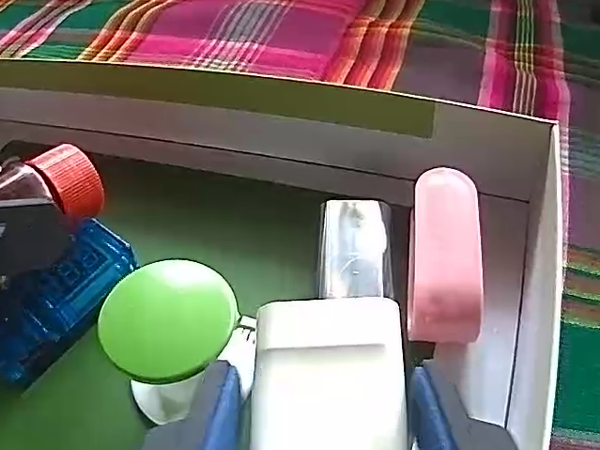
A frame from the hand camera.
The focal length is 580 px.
> Of the two, the white charger plug and the pink case, which one is farther back?
pink case
> How long is the pink case at its longest point in centimetres? Just the number.
5
> depth from camera for the blue digital module
[centimetres] Just the number.
15
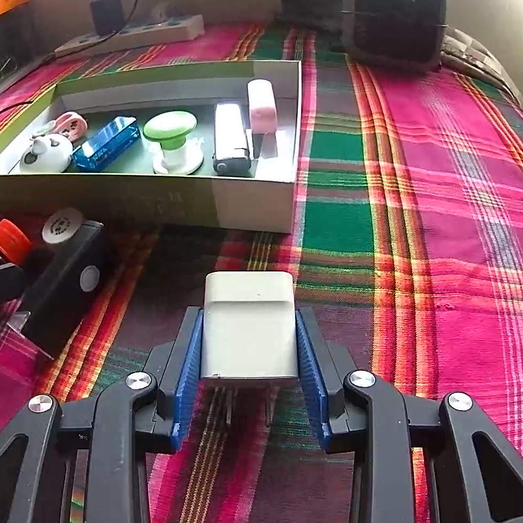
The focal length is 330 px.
> Of the two, the white charger and the plaid cloth, which one is farther back?
plaid cloth
> depth from camera for the dark heater
[centimetres] Just the number.
26
